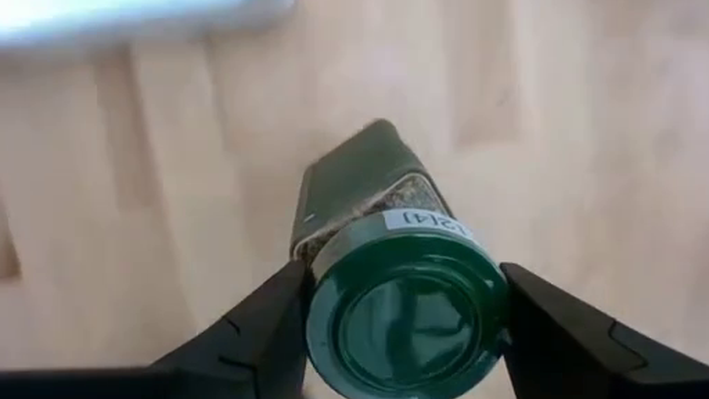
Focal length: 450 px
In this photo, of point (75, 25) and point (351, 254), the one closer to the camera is point (351, 254).
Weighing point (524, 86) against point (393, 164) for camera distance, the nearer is point (393, 164).
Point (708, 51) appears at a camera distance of 29.8 cm.
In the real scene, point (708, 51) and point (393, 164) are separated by 30.1 cm, point to point.
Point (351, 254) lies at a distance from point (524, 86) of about 24.7 cm.
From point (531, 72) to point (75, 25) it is 28.0 cm.
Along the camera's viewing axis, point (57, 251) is 27.9 cm out.
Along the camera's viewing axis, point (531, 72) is 29.0 cm out.
